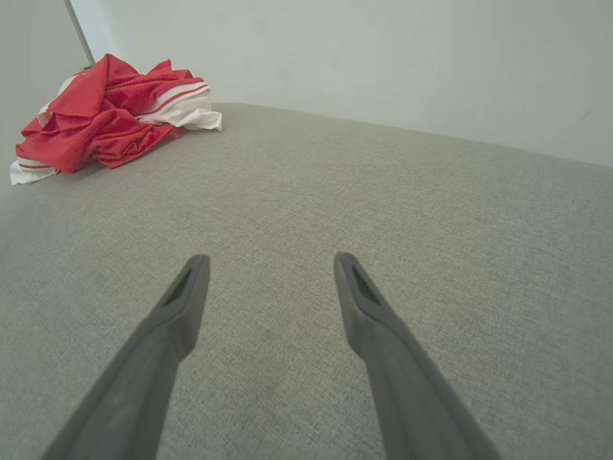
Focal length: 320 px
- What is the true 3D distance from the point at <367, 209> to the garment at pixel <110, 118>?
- 13 inches
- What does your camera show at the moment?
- My open gripper is over a plain grey surface, with a crumpled red and white cloth at the upper left and a pale wall behind it.
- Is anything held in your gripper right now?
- No, it's empty.
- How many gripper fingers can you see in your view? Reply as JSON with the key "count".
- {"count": 2}
